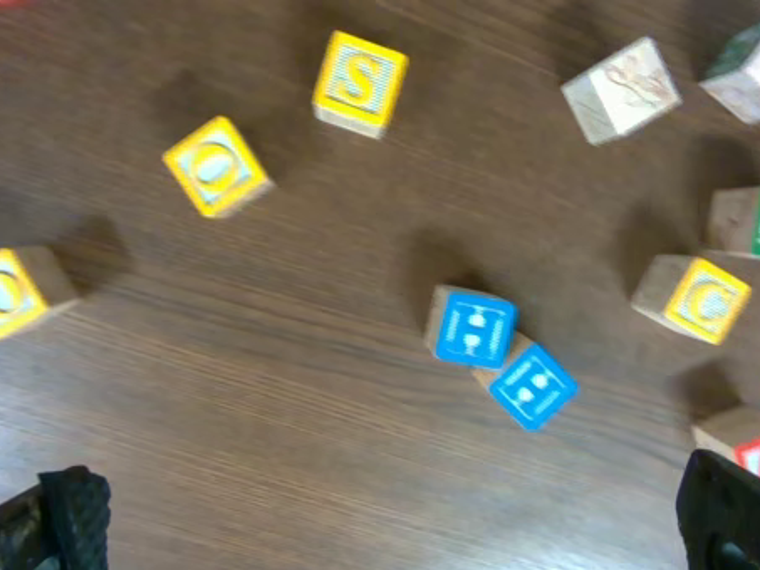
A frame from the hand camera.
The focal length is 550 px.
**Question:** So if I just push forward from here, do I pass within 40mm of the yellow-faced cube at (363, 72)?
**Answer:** no

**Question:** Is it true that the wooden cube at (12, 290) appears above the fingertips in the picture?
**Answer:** yes

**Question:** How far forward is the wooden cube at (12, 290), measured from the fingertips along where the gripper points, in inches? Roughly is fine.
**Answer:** approximately 5in

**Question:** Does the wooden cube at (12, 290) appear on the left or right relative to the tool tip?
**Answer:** left

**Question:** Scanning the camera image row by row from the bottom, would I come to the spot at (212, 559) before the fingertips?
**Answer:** yes

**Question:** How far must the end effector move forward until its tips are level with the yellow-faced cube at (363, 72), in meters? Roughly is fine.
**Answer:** approximately 0.17m

